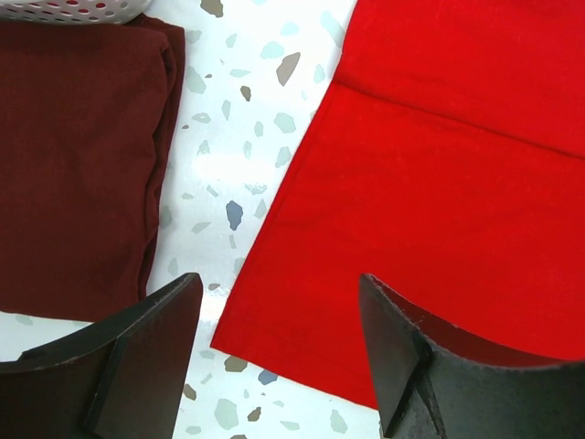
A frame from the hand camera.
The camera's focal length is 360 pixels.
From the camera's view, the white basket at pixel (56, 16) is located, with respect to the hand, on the left.
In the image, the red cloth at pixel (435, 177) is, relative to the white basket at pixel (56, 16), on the right.
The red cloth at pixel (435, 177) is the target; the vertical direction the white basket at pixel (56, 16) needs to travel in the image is down.
